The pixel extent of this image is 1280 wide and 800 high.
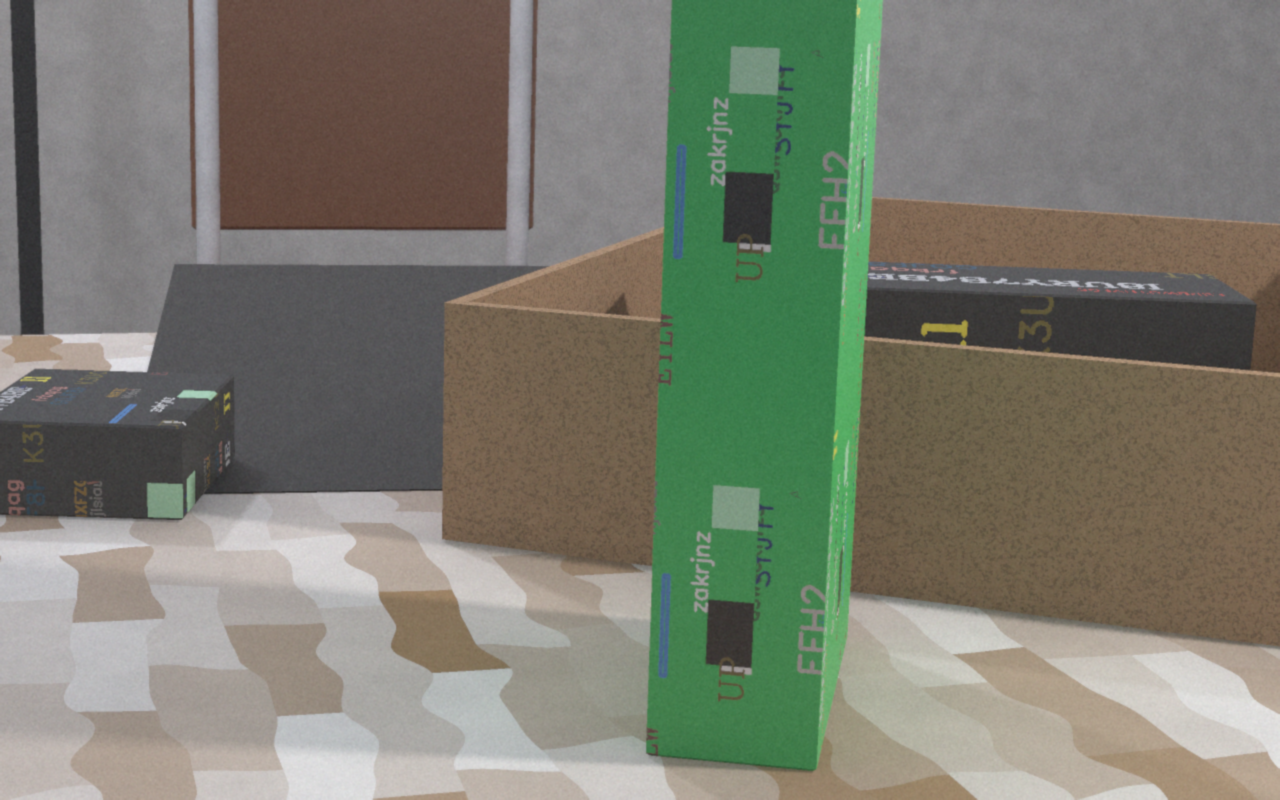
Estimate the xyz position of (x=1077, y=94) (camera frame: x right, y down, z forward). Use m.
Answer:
(1.014, -0.708, 4.699)

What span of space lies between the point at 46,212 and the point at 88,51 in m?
0.345

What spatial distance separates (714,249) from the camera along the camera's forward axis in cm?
44.0

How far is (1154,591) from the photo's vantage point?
1.857 ft

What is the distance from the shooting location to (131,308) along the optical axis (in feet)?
14.118

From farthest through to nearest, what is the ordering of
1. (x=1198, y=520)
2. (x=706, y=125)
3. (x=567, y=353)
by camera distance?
(x=567, y=353), (x=1198, y=520), (x=706, y=125)

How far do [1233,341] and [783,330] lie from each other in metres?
0.295

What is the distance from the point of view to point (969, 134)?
4.658m

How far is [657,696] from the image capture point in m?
0.463

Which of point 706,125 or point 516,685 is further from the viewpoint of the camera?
point 516,685

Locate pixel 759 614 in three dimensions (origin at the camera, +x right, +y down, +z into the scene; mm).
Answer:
(27, 48, 455)

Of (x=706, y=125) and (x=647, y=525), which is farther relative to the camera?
(x=647, y=525)

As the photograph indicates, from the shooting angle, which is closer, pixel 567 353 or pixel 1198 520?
pixel 1198 520

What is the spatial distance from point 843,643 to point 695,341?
0.127 m

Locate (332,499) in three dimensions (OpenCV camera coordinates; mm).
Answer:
(-103, 33, 680)

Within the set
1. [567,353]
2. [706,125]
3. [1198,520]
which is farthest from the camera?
[567,353]

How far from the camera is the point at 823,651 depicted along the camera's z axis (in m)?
0.457

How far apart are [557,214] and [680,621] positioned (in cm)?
404.6

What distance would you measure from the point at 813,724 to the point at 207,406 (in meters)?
0.295

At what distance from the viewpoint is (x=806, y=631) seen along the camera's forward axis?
0.454 meters

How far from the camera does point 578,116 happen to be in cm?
443.9

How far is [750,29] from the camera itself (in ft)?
1.410

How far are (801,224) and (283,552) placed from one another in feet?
0.808
